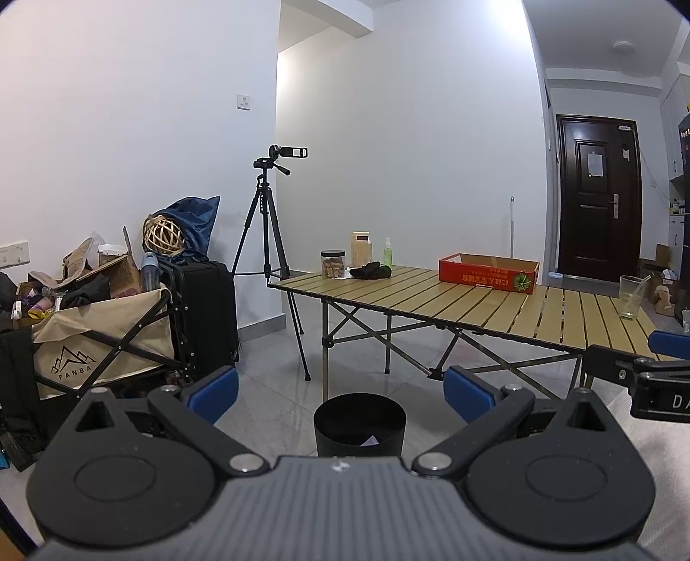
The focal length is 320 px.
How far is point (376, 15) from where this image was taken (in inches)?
84.68

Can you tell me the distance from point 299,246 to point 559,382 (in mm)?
2756

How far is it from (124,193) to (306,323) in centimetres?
137.0

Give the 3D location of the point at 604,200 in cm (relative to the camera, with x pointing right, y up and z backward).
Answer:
(334.3, 113.7, -296.4)

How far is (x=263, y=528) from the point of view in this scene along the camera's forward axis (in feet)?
0.133

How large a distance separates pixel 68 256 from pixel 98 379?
0.543 m

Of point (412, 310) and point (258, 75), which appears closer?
point (412, 310)

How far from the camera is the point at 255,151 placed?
1.681 meters

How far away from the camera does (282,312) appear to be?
2045 millimetres

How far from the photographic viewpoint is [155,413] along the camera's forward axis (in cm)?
7.9

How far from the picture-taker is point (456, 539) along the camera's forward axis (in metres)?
0.038

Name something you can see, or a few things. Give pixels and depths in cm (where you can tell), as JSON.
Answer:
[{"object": "folding table", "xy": [475, 302], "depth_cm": 80.6}, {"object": "pale paper scrap", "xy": [371, 440]}]

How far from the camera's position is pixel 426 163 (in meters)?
2.252

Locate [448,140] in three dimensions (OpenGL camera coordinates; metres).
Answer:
(0.784, 1.090, -2.100)

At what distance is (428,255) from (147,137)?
204.4 centimetres

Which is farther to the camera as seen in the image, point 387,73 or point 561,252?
point 561,252

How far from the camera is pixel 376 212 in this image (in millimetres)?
2651

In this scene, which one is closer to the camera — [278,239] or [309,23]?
[278,239]
